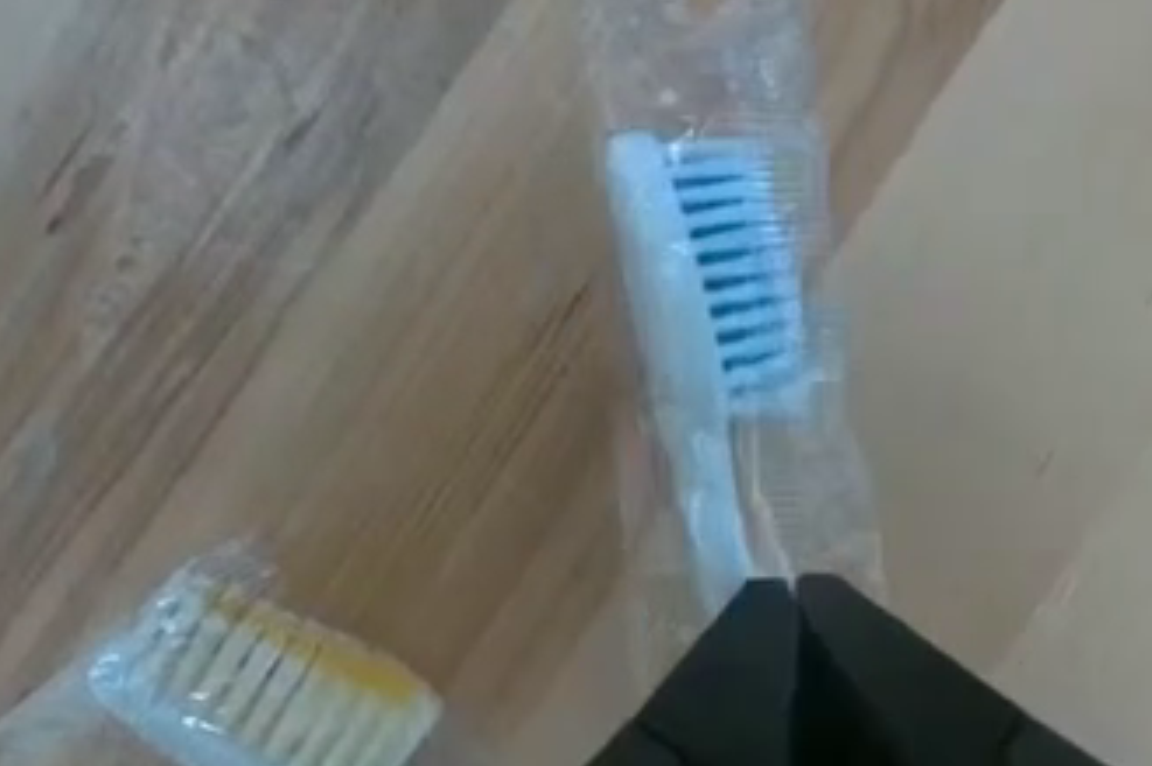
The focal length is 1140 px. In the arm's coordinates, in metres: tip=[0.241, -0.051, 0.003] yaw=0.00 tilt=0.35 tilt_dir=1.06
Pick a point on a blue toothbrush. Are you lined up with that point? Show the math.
Blue toothbrush: at (716, 365)
Spot straight below the gripper: (767, 576)
Gap right in the picture ≈ -0.006 m
Gap up in the picture ≈ 0.023 m
Picture right, in the arm's axes = (cos(yaw), sin(yaw)) = (cos(0.00), sin(0.00)) = (1.000, 0.000)
Picture up, in the arm's axes = (-sin(yaw), cos(yaw)) = (0.000, 1.000)
Move = gap right · picture right + gap up · picture up = -0.006 · (1.000, 0.000) + 0.023 · (0.000, 1.000) = (-0.006, 0.023) m
Goal = tip + move = (0.241, -0.051) + (-0.006, 0.023) = (0.235, -0.028) m
Distance to move = √((-0.006)² + 0.023²) = 0.024 m
Lined up (within 0.02 m)? 0.024 ≥ 0.02, so no
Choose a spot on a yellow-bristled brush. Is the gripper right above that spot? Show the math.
Yellow-bristled brush: at (285, 683)
Spot straight below the gripper: (767, 576)
Gap right in the picture ≈ -0.050 m
Gap up in the picture ≈ -0.008 m
Picture right, in the arm's axes = (cos(yaw), sin(yaw)) = (cos(0.00), sin(0.00)) = (1.000, 0.000)
Picture up, in the arm's axes = (-sin(yaw), cos(yaw)) = (0.000, 1.000)
Move = gap right · picture right + gap up · picture up = -0.050 · (1.000, 0.000) + (-0.008) · (0.000, 1.000) = (-0.050, -0.008) m
Goal = tip + move = (0.241, -0.051) + (-0.050, -0.008) = (0.191, -0.059) m
Distance to move = √((-0.050)² + (-0.008)²) = 0.051 m
Lined up (within 0.02 m)? 0.051 ≥ 0.02, so no
